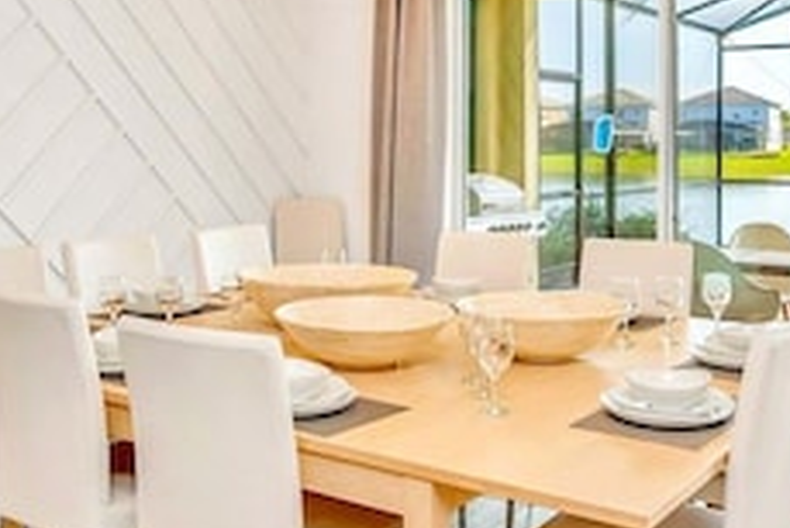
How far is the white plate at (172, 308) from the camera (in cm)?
286.1
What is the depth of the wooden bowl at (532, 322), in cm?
249.6
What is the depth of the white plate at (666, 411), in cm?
202.1
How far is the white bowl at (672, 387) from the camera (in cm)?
207.5
